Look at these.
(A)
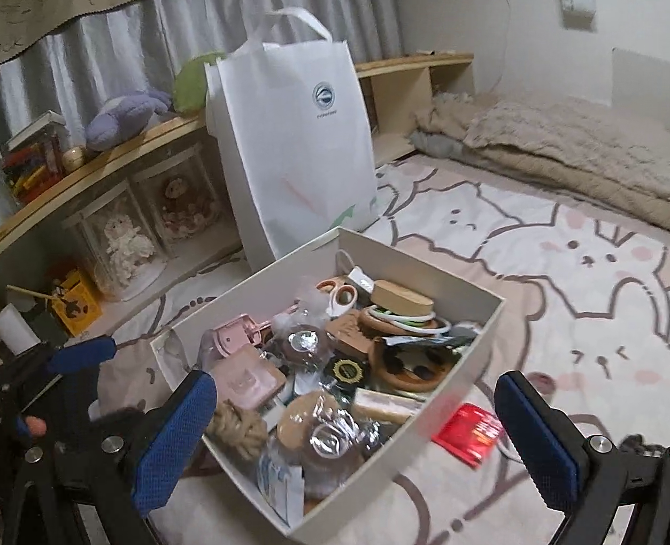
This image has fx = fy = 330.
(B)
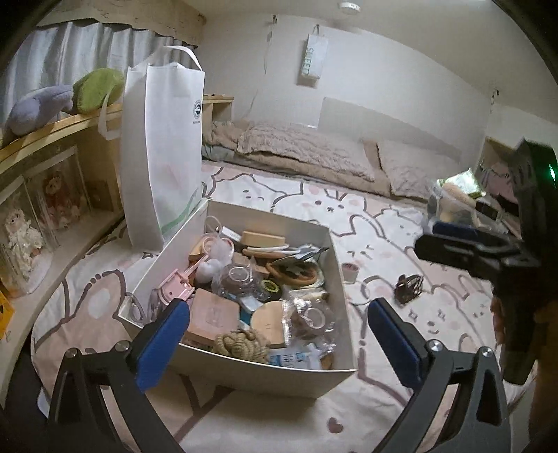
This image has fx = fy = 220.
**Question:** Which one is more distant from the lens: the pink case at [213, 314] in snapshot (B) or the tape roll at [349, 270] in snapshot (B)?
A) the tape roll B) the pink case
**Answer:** A

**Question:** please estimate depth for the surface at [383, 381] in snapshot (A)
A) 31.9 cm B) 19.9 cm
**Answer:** A

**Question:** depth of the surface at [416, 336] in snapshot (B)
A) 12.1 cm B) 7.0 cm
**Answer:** B

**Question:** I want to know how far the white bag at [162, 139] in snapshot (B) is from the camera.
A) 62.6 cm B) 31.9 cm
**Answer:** B

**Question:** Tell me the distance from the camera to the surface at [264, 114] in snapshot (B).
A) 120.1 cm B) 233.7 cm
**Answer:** A

